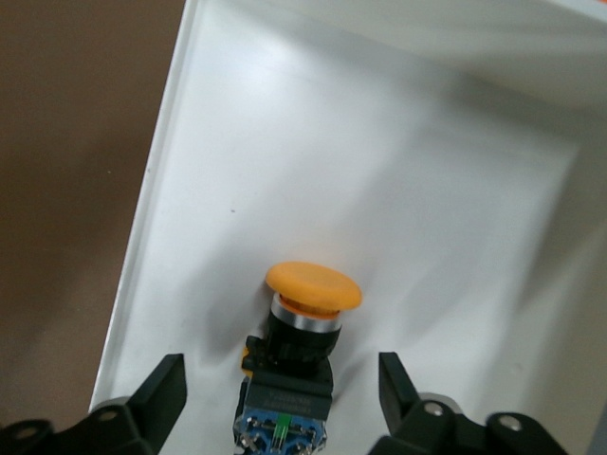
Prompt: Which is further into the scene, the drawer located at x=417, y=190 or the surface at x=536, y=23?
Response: Of the drawer located at x=417, y=190 and the surface at x=536, y=23, the more remote from the camera is the drawer located at x=417, y=190.

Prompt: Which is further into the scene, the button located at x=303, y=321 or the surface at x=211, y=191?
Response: Of the button located at x=303, y=321 and the surface at x=211, y=191, the more remote from the camera is the surface at x=211, y=191.

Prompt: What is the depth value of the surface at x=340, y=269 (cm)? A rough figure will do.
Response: The range from the camera to the surface at x=340, y=269 is 17 cm.

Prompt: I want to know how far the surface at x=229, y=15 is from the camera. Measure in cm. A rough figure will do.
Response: The surface at x=229, y=15 appears at a camera distance of 14 cm.

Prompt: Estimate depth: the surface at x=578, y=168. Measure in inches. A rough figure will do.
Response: From the lens, the surface at x=578, y=168 is about 7 in away.

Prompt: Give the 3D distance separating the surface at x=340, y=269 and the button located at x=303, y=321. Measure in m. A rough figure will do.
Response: The direct distance between the surface at x=340, y=269 and the button located at x=303, y=321 works out to 0.04 m.

